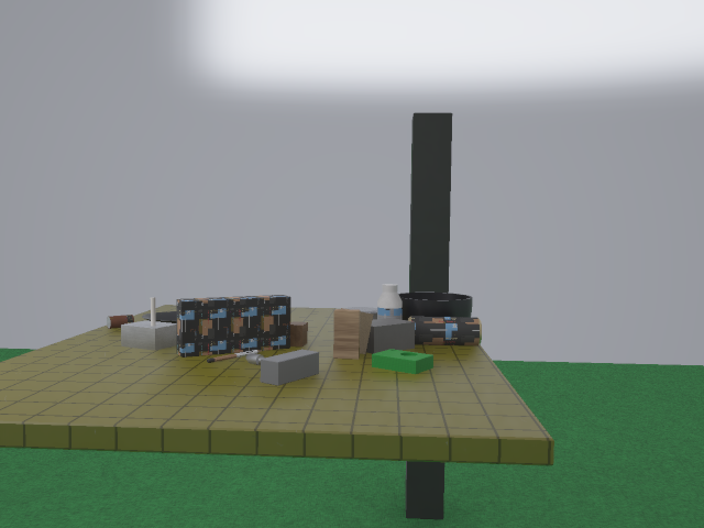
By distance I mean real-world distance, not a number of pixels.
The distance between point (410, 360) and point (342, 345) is 14 cm.
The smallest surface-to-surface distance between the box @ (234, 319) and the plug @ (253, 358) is 8 cm.
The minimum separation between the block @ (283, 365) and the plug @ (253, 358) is 6 cm.
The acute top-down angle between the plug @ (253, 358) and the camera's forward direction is 48 deg.
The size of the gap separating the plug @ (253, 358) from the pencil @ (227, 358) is 4 cm.
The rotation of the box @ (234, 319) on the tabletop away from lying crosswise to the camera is 28 deg.
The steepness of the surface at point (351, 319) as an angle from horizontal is 90 deg.
